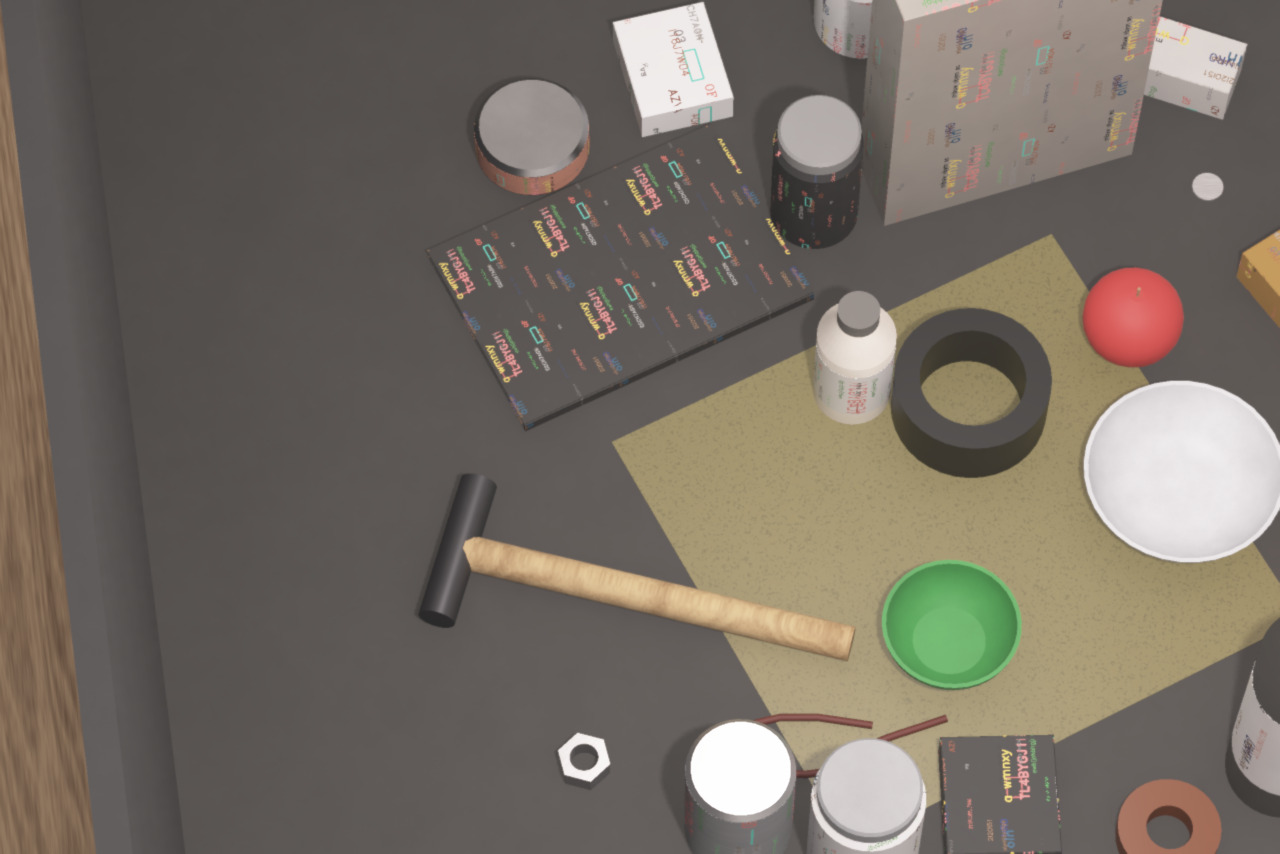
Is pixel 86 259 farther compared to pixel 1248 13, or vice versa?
pixel 1248 13

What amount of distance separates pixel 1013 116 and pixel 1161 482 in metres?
0.283

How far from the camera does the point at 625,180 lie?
3.108 m

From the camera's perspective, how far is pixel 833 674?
2.941 metres

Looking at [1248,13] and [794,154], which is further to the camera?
[1248,13]

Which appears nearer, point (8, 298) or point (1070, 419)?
point (1070, 419)

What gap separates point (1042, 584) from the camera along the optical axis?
2972mm

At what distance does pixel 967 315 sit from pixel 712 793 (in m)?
0.438

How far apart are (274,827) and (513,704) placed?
0.187 metres

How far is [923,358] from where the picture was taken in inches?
118.04

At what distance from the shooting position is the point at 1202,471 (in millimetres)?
3006

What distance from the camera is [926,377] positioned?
9.980 feet

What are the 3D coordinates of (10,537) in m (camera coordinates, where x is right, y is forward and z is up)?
(-0.594, 3.961, -0.104)

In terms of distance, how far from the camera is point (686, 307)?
10.040ft

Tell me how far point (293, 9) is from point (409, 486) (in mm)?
414

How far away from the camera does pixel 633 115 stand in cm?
314.5

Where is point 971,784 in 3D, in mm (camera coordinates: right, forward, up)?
(227, 2876, -245)
